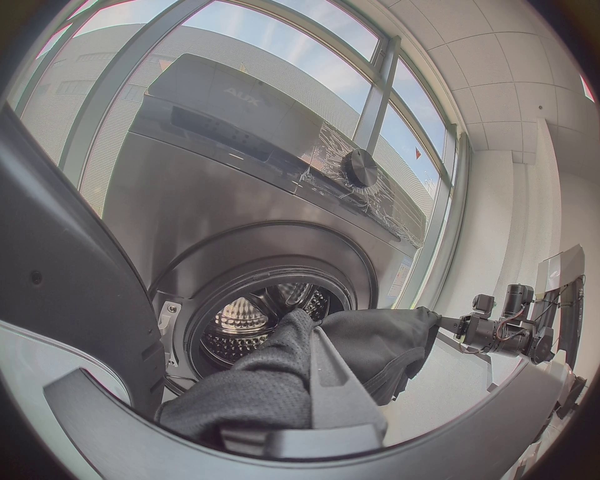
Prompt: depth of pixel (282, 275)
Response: about 218 mm

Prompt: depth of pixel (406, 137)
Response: about 1180 mm

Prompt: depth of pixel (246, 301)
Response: about 520 mm

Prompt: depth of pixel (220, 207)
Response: about 164 mm

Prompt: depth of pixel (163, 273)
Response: about 152 mm

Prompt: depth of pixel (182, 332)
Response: about 177 mm

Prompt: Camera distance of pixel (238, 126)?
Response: about 141 mm

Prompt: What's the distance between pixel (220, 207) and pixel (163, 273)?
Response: about 104 mm

